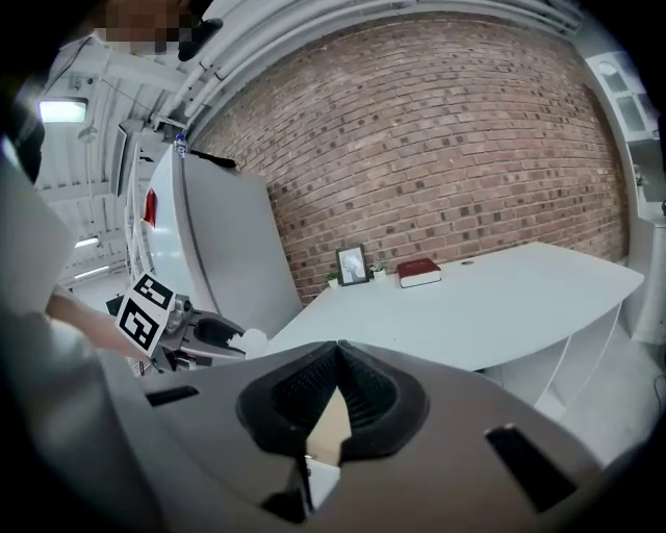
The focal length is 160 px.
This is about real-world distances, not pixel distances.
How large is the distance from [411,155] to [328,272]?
0.76m

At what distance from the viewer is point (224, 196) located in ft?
1.85

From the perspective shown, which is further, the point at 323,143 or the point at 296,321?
the point at 323,143

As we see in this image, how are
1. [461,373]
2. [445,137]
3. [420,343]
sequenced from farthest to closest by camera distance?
[445,137]
[420,343]
[461,373]

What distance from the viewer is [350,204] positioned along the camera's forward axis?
79.0 cm

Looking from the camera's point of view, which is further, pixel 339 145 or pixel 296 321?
pixel 339 145

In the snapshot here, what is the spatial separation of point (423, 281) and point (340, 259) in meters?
0.44

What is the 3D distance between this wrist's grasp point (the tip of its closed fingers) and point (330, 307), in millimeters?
532

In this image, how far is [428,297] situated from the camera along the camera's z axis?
1.527 feet

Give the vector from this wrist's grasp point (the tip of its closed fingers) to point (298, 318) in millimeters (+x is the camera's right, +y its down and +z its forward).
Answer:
(-151, 161, 498)

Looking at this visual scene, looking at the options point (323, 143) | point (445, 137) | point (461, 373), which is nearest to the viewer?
point (461, 373)

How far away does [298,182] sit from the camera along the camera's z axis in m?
0.85

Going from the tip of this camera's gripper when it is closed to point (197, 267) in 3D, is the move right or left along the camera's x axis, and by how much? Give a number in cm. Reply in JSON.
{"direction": "left", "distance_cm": 45.7}

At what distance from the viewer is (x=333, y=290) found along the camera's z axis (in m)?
0.82

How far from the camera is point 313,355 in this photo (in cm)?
8.4

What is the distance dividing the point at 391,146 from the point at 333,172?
32.7cm

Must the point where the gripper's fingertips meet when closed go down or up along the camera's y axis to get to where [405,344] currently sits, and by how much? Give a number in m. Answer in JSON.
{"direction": "down", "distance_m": 0.122}

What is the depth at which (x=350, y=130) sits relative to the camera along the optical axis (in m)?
0.69

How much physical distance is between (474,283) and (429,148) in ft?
2.12

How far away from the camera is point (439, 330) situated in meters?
0.31

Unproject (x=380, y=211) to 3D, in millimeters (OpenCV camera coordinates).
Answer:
(214, -264, 752)

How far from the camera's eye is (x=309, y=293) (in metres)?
1.01

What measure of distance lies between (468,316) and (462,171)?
69.5 centimetres

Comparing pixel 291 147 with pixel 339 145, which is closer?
pixel 339 145

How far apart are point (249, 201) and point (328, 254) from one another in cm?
50.8

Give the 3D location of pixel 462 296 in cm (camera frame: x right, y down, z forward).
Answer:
(37.4, 9.4, 39.6)

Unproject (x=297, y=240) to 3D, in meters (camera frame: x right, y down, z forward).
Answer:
(-0.247, -0.145, 0.942)
